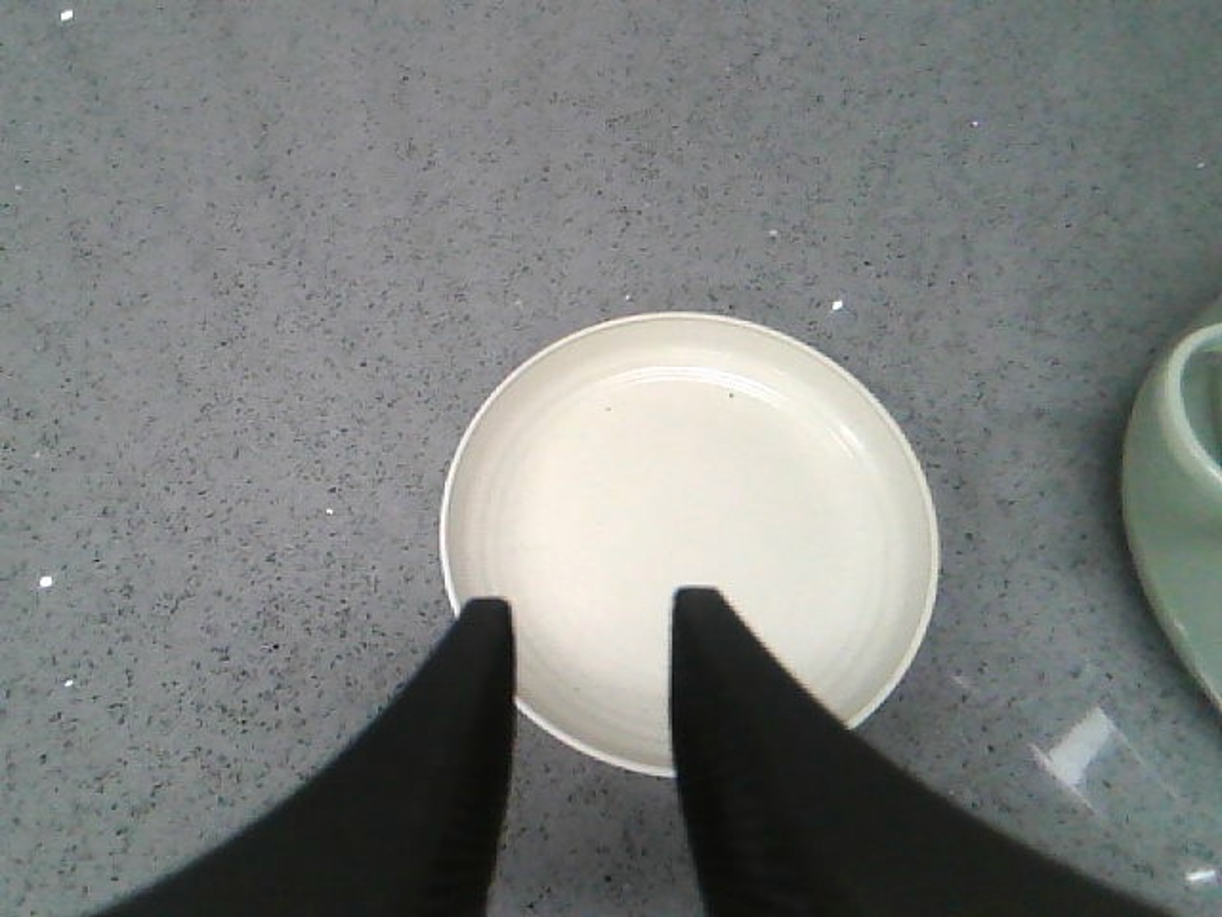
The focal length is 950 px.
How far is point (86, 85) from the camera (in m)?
0.534
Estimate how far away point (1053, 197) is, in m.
0.484
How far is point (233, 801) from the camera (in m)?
0.353
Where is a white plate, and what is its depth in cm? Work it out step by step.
Position in the image: (669, 449)
Edge pixels: (451, 597), (922, 473)
Size in the image = √((922 − 451)² + (597 − 473)²) = 487 px
Physical size ≈ 19.2 cm
Distance = focal length × physical size ÷ size in the image = 950 × 19.2 ÷ 487 = 37.5 cm
